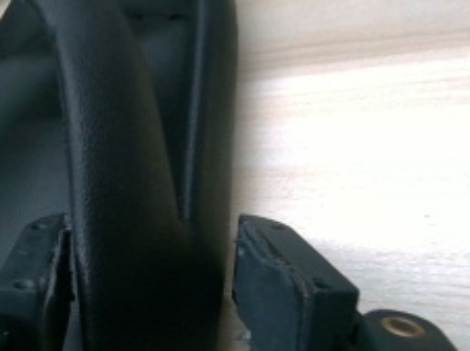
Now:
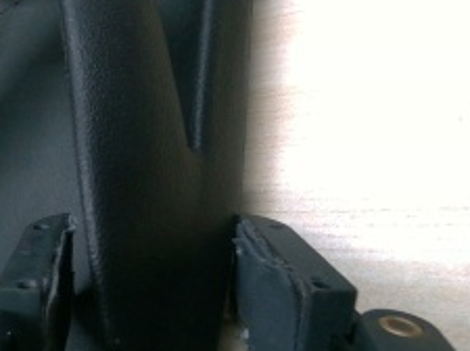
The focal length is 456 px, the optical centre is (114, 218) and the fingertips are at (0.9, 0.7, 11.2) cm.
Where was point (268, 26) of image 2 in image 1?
[250, 107]
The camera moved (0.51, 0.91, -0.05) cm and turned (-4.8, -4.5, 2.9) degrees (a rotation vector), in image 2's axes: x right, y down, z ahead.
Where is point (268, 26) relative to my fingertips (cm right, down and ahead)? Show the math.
In image 1: (250, 107)
Lens distortion: small
With the camera's turn undone = (250, 107) rotated by (4.8, 4.5, -2.9) degrees = (287, 54)
Shift in y = 54 - 26 = 28 px
Pixels from centre = 54 - 218 = -164 px
Depth = (focal length * move down - pixels from centre * move ahead) / shift = (456 * 0.91 - (-164) * (-0.05)) / 28 = (414.96 - 8.2) / 28 = 406.76 / 28 = 14.5 cm
Right of the camera = (x - centre x) * depth / focal length = (268 - 114) * 14.5 / 456 = 4.9 cm
Down from the camera = (y - centre y) * depth / focal length = (26 - 218) * 14.5 / 456 = -6.1 cm
From the fingertips = (right, down, depth) - fingertips = (4.9, -6.1, 14.5) - (0.9, 0.7, 11.2) = (4.0, -6.8, 3.3) cm
Between the fingers? no
